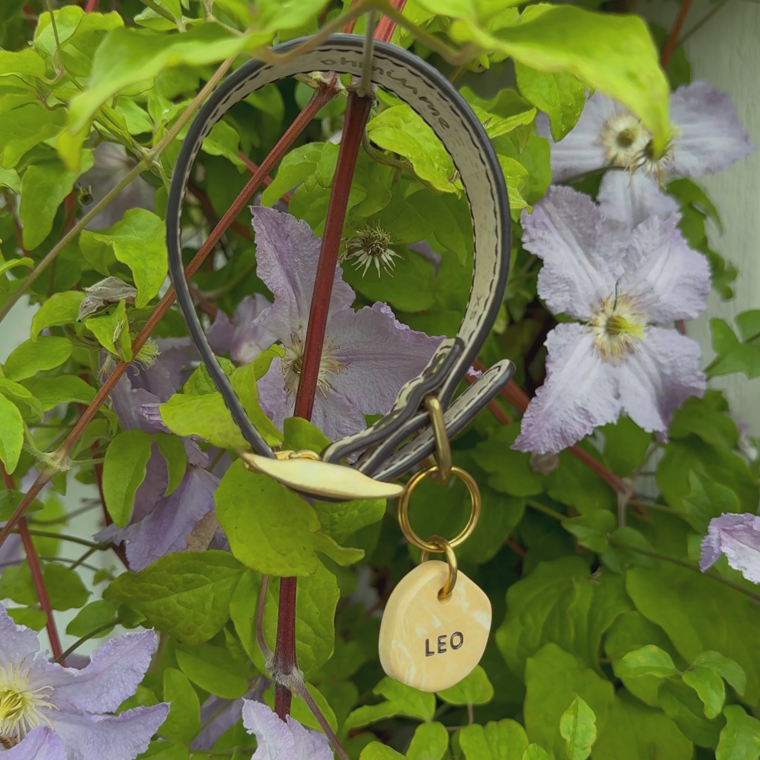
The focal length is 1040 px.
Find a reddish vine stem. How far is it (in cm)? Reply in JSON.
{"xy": [315, 356], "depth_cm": 27.3}
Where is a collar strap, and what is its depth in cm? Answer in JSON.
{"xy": [486, 251], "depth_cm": 25.9}
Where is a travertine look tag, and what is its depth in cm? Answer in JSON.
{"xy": [434, 628], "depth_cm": 27.1}
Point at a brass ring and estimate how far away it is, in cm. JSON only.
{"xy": [406, 509], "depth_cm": 26.7}
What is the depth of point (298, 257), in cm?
31.6
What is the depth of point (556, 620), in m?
0.405
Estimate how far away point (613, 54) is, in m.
0.194
